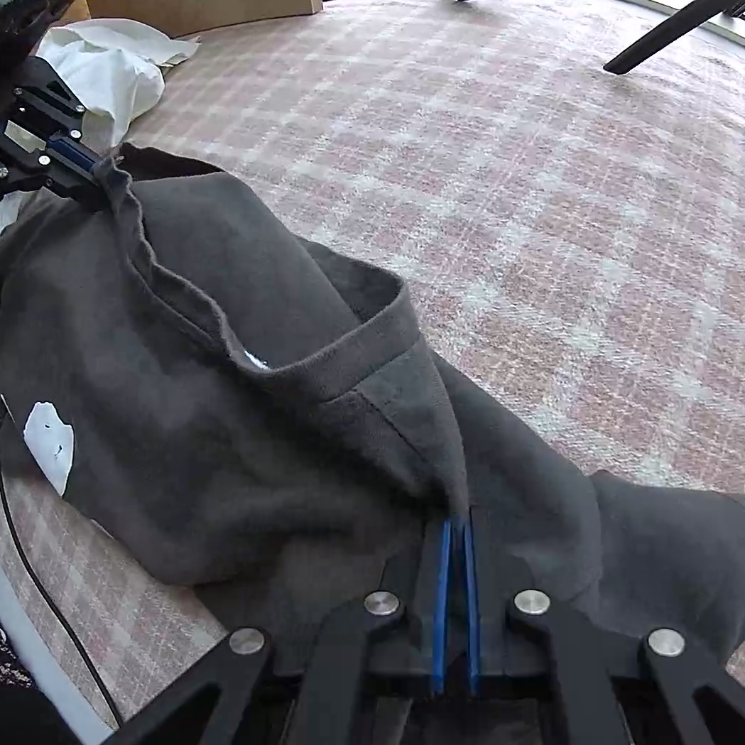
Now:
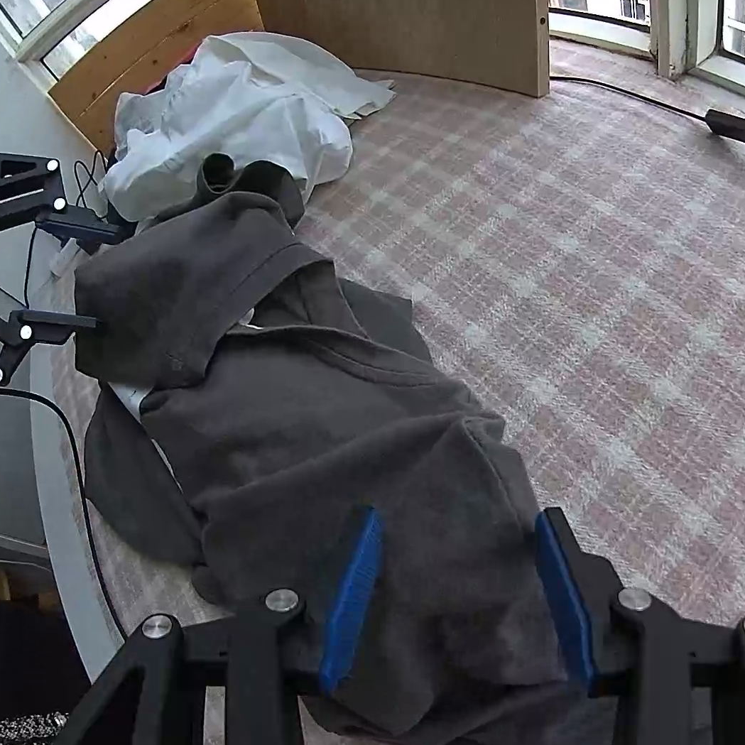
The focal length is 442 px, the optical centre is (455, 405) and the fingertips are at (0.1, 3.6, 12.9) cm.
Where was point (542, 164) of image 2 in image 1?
[311, 50]
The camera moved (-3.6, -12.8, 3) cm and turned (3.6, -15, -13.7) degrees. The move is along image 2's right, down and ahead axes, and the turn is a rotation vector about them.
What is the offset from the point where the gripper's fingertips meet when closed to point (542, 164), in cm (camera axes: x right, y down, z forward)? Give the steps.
In image 1: (311, 50)
Lens distortion: too large to triangulate
Estimated depth ≈ 27.0 cm
Right of the camera ≈ 6.1 cm
Down from the camera ≈ -16.8 cm
Offset = (right, down, depth) − fingertips = (6.1, -16.8, 27.0) − (0.1, 3.6, 12.9) = (6.0, -20.4, 14.1) cm
Is that point where the fingertips would close? no
